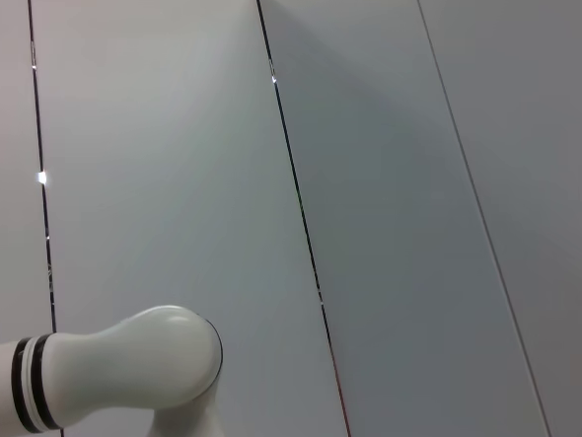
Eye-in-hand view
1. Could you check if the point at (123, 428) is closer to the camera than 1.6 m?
Yes.
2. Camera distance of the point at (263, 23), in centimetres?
113.8 cm.
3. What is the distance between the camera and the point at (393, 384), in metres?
0.793 m.
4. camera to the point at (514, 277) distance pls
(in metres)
0.594 m.
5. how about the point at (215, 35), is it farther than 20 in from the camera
Yes.
